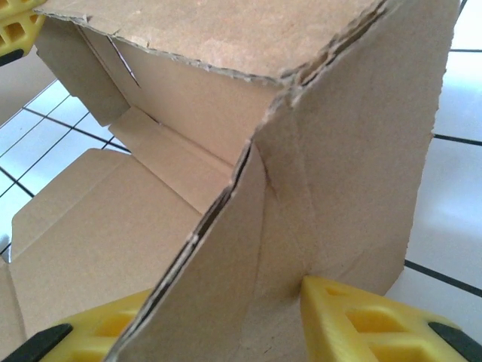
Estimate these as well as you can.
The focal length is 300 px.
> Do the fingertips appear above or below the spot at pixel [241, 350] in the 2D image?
above
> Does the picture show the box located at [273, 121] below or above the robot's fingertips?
above
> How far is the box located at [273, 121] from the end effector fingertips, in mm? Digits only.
60
